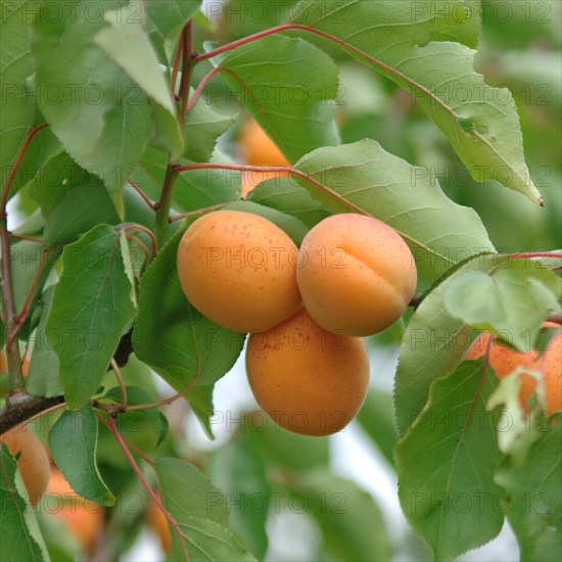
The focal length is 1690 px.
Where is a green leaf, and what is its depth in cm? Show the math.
Pixel: (180, 329)
Edges: (151, 264), (211, 413)
Apparent size = sqrt((211 - 151)^2 + (413 - 264)^2) = 161 px
True size: about 5.9 cm
Depth = focal length * true size / apparent size = 1690 * 5.9 / 161 = 61.9 cm
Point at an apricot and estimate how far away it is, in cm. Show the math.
Pixel: (308, 375)
Edges: (248, 340), (360, 407)
Apparent size = sqrt((360 - 248)^2 + (407 - 340)^2) = 131 px
True size: about 4.5 cm
Depth = focal length * true size / apparent size = 1690 * 4.5 / 131 = 58.1 cm
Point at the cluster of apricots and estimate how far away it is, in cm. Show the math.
Pixel: (299, 306)
Edges: (209, 214), (367, 385)
Apparent size = sqrt((367 - 209)^2 + (385 - 214)^2) = 233 px
True size: about 8.0 cm
Depth = focal length * true size / apparent size = 1690 * 8.0 / 233 = 58.0 cm
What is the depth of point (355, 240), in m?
0.562
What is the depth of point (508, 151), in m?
0.588
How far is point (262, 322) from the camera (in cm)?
58.4
